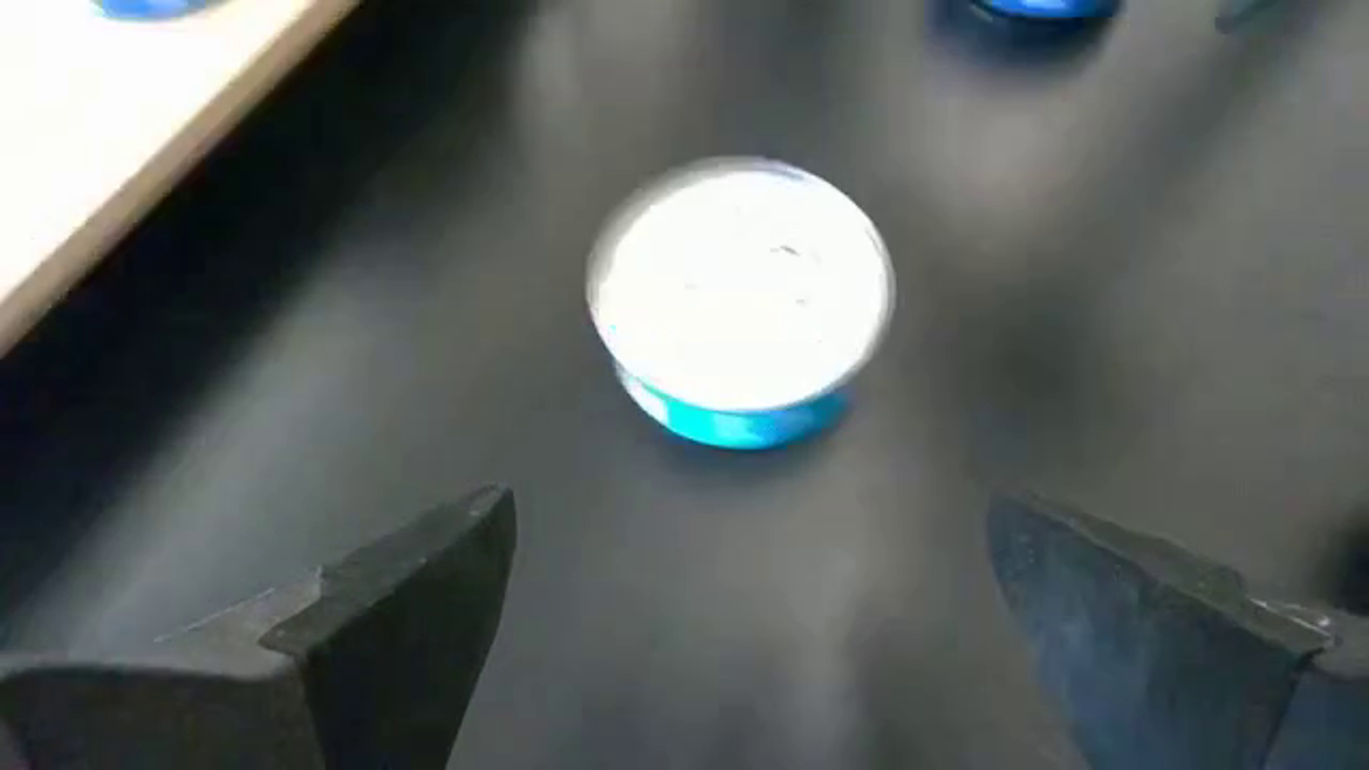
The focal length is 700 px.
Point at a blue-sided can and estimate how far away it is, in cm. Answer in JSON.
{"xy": [741, 300], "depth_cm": 19.6}
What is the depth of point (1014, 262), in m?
0.24
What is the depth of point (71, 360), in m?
0.24
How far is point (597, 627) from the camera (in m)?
0.20
